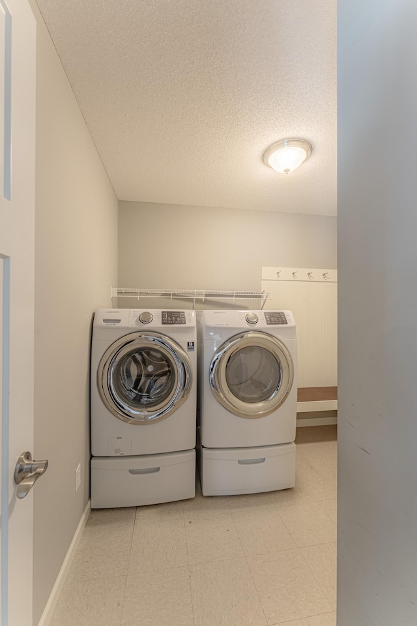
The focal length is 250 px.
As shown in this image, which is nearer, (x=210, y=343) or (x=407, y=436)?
(x=407, y=436)

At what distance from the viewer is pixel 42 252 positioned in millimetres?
954

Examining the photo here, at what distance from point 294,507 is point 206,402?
91 cm

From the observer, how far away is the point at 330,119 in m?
1.41

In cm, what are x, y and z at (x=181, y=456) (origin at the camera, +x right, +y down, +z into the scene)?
(-18, 95, 164)

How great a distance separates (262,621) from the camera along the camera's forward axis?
1.01m

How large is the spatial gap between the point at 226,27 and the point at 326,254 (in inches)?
91.6

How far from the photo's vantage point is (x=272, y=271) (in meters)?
2.73

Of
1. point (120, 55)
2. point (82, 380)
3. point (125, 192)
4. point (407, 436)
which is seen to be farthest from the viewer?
point (125, 192)

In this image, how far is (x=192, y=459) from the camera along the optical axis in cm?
167

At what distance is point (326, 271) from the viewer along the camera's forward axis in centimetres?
282

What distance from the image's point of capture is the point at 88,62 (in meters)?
1.11

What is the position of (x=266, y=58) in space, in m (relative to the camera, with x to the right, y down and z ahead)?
(0.25, -1.11, 1.08)

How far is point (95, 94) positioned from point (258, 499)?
2618 mm

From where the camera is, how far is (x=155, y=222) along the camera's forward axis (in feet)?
8.25

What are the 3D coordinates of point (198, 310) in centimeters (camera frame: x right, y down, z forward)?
(-10, -3, 255)

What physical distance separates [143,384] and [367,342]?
4.71 ft

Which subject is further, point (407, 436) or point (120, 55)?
point (120, 55)

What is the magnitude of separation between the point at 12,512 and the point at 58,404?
0.65m

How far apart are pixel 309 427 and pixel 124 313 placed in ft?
7.92

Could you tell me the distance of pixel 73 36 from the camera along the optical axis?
1.01m

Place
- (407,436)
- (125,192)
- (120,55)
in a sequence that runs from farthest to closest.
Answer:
(125,192)
(120,55)
(407,436)
